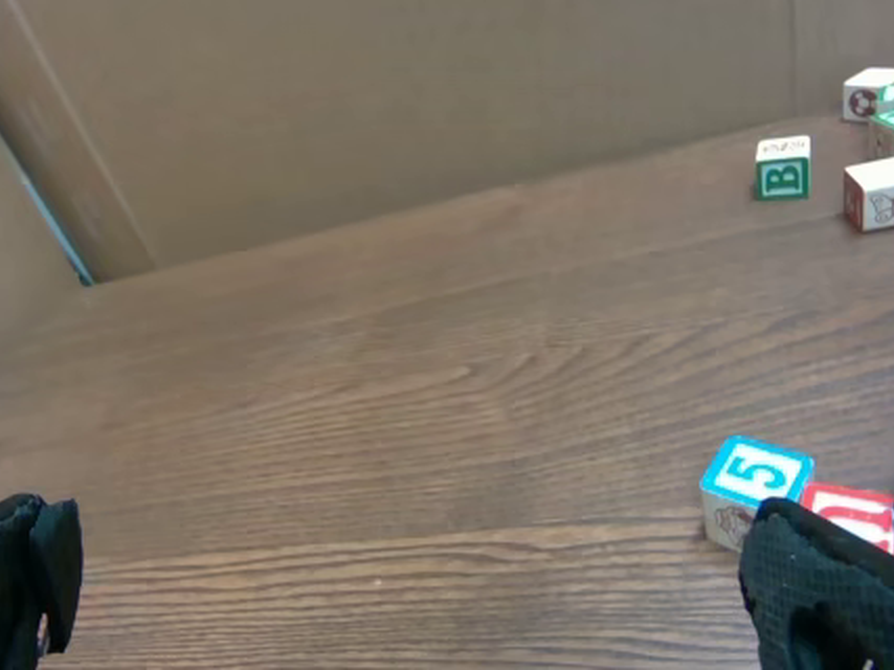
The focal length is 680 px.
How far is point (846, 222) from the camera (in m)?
0.404
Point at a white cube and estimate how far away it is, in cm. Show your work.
Pixel: (754, 472)
Opposite edges: (716, 543), (776, 447)
Apparent span = sqrt((776 - 716)^2 + (543 - 447)^2) = 113 px
Physical span: about 4.3 cm
Depth = focal length * physical span / apparent span = 680 * 4.3 / 113 = 25.9 cm
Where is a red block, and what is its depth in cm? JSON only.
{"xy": [857, 509], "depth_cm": 22.0}
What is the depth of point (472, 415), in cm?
36.8
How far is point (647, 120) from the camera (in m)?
0.573
